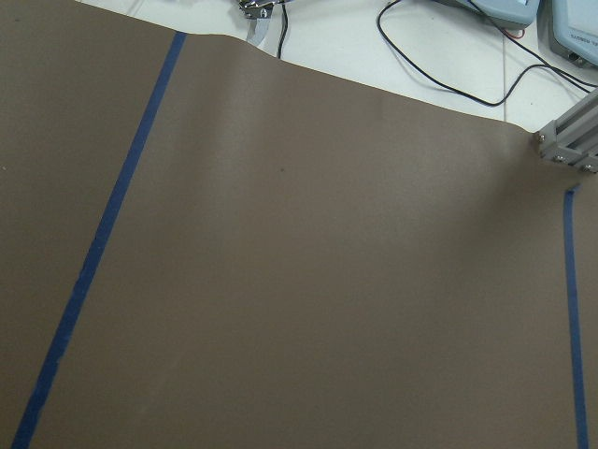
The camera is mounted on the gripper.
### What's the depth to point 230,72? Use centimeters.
39.7

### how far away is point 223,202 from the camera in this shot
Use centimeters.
34.9

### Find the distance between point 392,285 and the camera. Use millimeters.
351

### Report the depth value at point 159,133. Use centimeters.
36.0

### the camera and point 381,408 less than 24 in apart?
yes

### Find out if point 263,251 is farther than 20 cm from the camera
yes

